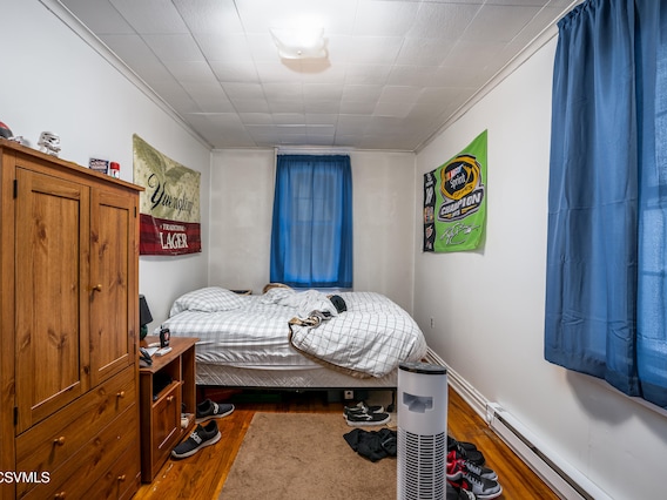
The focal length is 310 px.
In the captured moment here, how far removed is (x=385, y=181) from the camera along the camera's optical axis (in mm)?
4294

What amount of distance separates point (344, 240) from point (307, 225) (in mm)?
533

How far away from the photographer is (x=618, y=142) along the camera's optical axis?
1311mm

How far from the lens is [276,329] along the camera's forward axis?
2.44 metres

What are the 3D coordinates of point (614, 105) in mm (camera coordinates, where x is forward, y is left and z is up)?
(1340, -1171, 606)

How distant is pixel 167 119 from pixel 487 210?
2977 millimetres

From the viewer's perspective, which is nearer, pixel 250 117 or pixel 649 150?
pixel 649 150

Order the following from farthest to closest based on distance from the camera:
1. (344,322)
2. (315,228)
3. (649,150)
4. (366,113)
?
(315,228) > (366,113) > (344,322) > (649,150)

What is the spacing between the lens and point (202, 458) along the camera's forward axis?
1.88 metres

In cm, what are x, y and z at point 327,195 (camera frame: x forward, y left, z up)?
(415, 9, 73)

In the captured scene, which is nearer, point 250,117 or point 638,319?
point 638,319

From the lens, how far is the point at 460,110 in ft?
9.59

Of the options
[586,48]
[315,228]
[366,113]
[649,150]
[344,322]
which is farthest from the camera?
[315,228]

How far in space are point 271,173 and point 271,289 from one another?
1604 millimetres

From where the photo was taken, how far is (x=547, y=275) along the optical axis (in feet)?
5.54

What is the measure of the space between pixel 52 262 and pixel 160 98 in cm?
219

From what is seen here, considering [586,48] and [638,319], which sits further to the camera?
[586,48]

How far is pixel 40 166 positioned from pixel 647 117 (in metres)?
2.21

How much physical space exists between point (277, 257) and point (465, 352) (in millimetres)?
2451

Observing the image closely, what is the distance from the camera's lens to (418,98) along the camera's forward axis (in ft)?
8.89

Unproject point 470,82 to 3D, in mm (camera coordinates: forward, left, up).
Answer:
(2451, -1055, 1297)

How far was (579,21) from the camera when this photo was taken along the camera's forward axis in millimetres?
1556

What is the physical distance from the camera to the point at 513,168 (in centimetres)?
216
